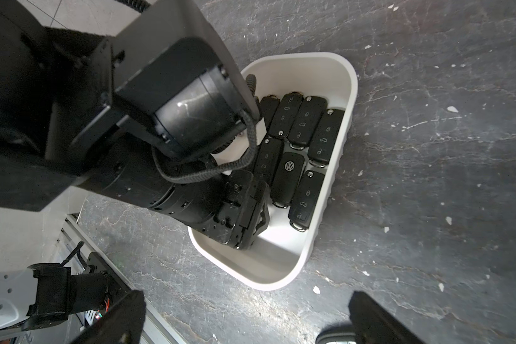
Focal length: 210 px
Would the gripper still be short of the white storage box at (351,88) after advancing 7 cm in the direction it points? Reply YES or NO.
YES
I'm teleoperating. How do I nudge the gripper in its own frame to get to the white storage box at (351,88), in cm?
right by 9.7 cm, up by 7.0 cm, forward by 15.8 cm
